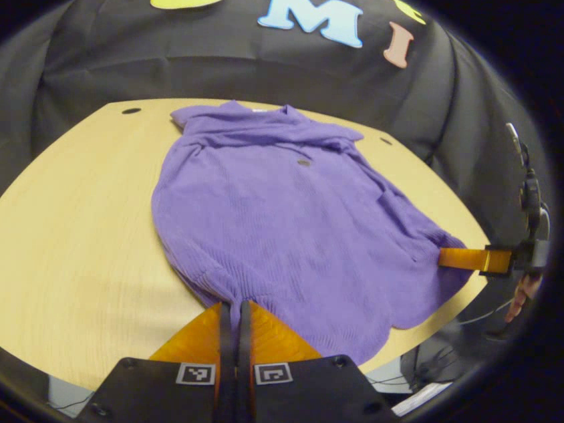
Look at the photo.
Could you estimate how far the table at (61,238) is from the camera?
139 mm
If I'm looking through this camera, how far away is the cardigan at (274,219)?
246 mm
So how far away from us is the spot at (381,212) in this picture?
321 mm
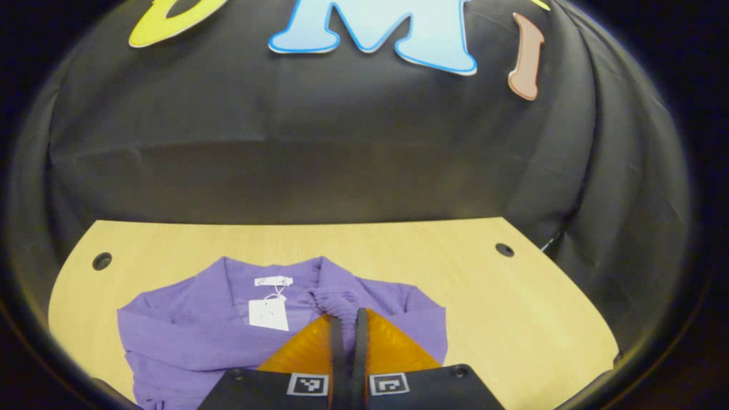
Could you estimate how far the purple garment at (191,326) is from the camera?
185 mm
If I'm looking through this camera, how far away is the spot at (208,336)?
181 mm
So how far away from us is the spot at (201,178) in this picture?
363 mm
